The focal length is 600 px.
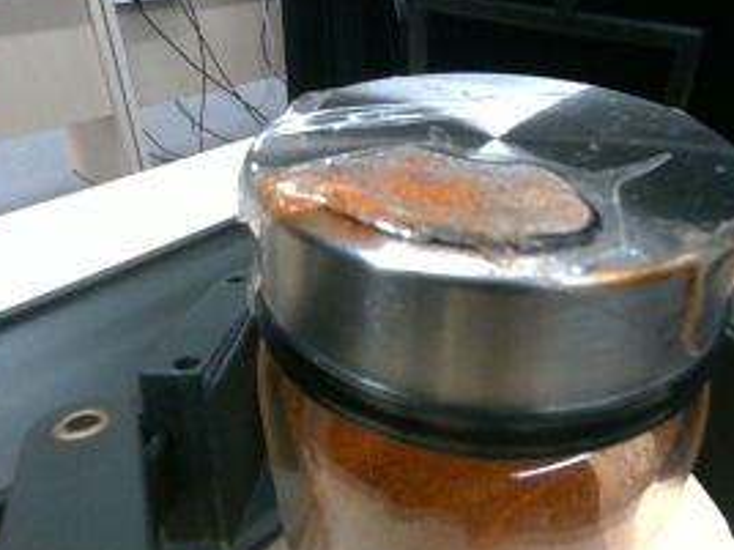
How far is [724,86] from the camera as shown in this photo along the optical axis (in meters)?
0.896

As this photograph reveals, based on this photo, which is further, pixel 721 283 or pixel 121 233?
pixel 121 233

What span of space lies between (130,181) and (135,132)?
1.246 m

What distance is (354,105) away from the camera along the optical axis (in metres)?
0.089

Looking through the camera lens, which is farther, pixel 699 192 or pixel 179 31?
pixel 179 31

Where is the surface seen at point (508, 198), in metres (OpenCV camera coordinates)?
(0.016, -0.008, 0.064)

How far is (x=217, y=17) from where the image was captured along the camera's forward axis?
169.6 cm

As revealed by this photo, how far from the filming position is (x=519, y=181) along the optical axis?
0.222ft

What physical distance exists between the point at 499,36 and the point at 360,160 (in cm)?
117.9

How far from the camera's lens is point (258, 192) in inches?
2.68

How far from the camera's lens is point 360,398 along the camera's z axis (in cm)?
6.5

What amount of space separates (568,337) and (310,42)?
1.510m

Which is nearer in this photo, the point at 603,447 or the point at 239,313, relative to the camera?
the point at 603,447

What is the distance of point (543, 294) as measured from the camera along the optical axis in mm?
54

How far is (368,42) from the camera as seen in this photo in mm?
1425

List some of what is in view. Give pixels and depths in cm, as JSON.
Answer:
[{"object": "lid", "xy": [499, 223], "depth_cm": 6.0}]

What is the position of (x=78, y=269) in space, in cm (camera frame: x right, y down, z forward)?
(-18.9, -0.4, 40.8)

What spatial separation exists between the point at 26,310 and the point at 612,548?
0.355m
